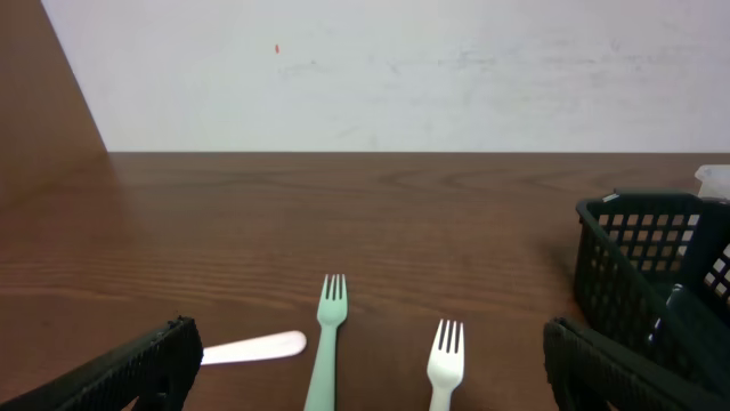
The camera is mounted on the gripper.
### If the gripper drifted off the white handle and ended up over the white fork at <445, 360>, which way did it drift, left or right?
right

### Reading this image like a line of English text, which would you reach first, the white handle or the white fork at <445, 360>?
the white handle

